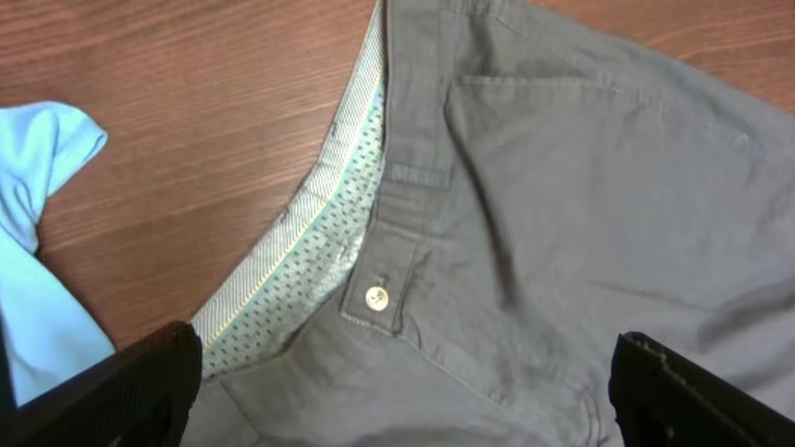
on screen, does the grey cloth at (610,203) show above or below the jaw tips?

above

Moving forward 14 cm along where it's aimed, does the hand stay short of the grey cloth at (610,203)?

yes

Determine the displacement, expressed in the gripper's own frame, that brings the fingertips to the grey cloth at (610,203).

15.7 cm to the right; 11.4 cm down; 26.3 cm forward

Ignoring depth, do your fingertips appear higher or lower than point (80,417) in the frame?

higher

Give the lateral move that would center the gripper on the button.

2.3 cm to the left

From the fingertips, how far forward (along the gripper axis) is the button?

approx. 19.2 cm

